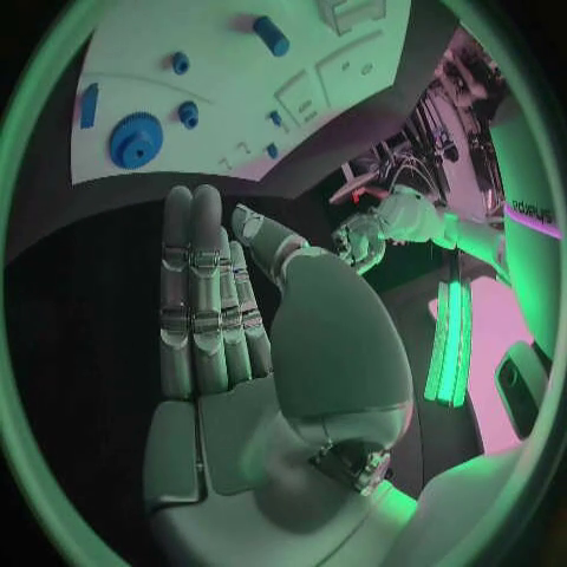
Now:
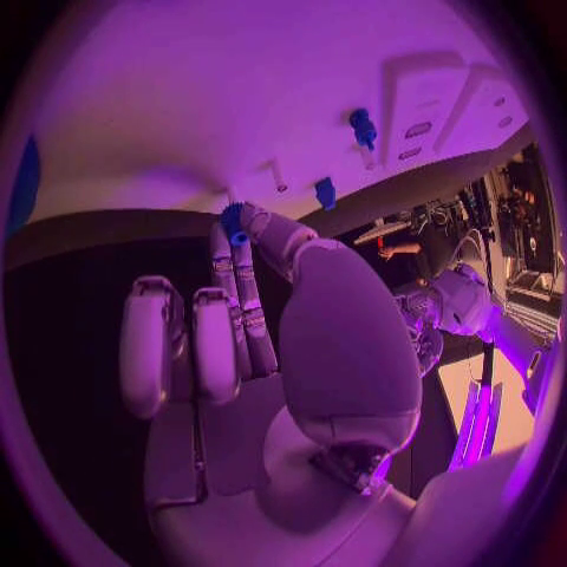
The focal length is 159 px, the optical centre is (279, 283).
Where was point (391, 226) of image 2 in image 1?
[362, 178]
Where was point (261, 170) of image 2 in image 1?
[238, 148]
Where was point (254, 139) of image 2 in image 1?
[234, 136]
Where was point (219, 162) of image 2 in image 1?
[221, 147]
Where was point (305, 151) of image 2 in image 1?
[255, 135]
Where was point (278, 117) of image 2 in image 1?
[241, 126]
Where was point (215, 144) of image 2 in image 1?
[220, 141]
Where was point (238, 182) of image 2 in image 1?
[228, 156]
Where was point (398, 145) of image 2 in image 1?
[301, 116]
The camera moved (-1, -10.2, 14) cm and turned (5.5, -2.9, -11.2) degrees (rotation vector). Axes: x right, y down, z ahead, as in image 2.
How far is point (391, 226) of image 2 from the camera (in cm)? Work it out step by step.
Same point in image 1: (362, 178)
Lens distortion: too large to triangulate
Depth ≈ 115.7 cm
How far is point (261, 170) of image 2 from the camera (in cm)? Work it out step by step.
Same point in image 1: (238, 148)
Lens distortion: too large to triangulate
Depth ≈ 10.9 cm
